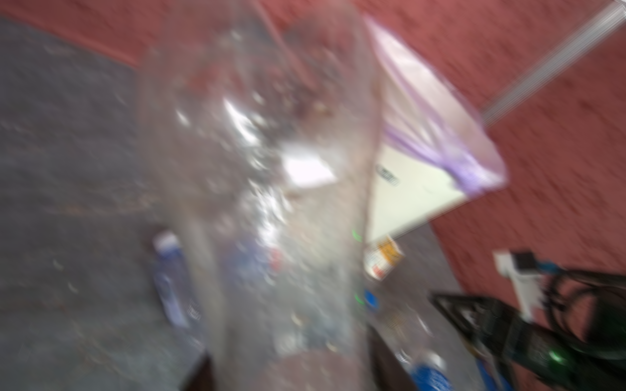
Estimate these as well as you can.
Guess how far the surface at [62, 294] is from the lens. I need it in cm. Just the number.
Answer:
24.0
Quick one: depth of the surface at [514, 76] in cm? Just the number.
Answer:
72.9
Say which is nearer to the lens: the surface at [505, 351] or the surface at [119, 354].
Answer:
surface at [119, 354]
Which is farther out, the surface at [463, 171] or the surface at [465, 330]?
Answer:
surface at [465, 330]
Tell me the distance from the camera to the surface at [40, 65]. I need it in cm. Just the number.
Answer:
35.1
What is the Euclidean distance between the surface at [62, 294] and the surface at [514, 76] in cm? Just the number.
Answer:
104.2
